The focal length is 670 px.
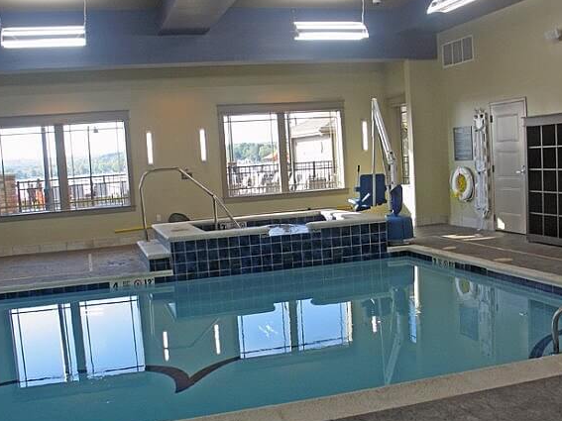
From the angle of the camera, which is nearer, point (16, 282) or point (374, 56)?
point (16, 282)

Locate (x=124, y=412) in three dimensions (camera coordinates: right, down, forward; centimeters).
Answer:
(-87, 112, 373)

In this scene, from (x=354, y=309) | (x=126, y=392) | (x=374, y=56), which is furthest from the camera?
(x=374, y=56)

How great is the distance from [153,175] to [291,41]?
2975 millimetres

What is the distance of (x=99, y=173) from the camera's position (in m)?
10.4

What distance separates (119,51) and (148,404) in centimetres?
610

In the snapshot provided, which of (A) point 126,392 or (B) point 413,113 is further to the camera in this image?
(B) point 413,113

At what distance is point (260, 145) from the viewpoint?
1113 cm

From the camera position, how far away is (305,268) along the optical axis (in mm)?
7752

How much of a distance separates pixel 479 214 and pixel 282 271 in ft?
11.2

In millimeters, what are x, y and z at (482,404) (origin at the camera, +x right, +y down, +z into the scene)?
(861, 832, 2867)

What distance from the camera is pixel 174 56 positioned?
29.6 ft

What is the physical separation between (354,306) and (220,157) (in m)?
5.22

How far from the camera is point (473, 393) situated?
300 cm

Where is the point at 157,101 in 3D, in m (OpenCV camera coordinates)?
(-1.89, -1.67, 10.37)

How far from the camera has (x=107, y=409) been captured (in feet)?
12.4

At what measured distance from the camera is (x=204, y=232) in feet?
24.6

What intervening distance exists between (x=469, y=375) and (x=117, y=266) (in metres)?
5.48

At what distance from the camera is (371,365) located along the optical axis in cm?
429

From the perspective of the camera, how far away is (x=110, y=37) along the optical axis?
882 cm

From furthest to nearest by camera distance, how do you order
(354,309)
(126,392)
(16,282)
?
(16,282) > (354,309) > (126,392)

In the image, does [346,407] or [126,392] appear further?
[126,392]

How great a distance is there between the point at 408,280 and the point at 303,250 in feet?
4.56
